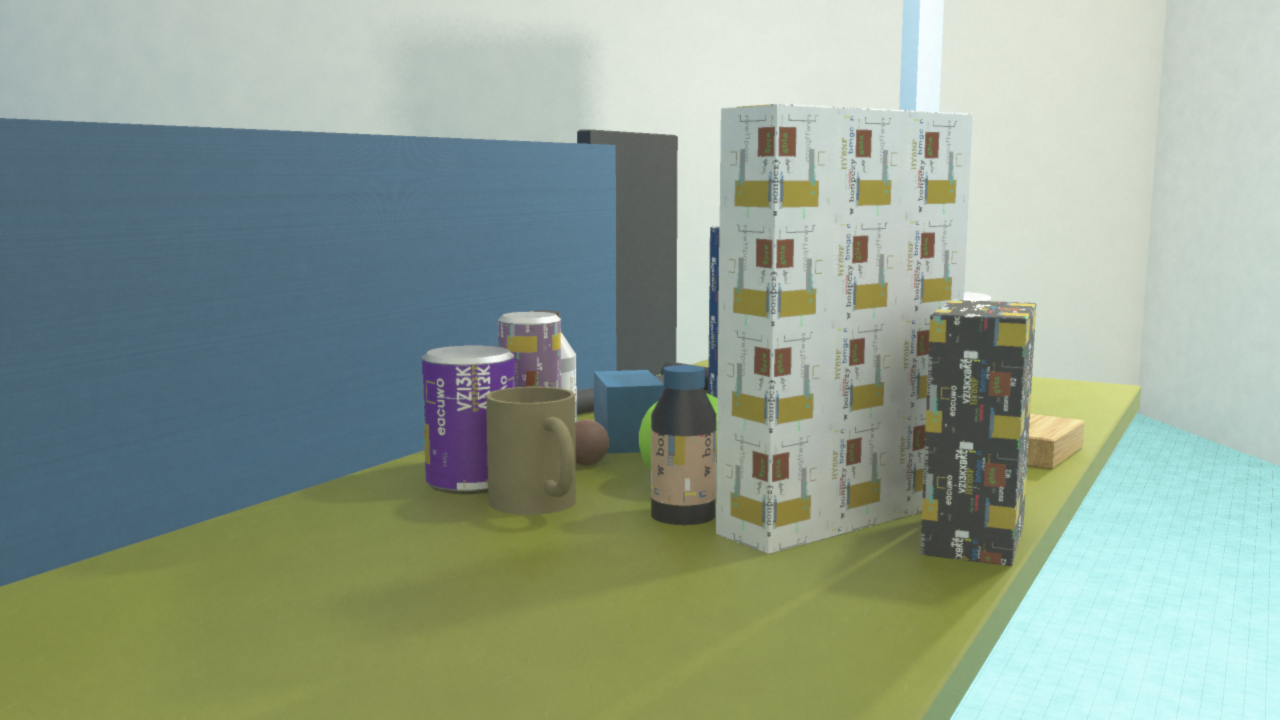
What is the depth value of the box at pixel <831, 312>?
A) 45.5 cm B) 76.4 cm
B
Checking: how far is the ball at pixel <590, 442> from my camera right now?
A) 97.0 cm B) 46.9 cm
A
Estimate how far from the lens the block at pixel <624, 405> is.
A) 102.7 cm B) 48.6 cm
A
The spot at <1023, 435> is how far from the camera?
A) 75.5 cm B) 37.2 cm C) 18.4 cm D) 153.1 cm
A
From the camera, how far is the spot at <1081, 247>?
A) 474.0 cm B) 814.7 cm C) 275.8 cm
A
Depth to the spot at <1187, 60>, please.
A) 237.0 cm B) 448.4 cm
B
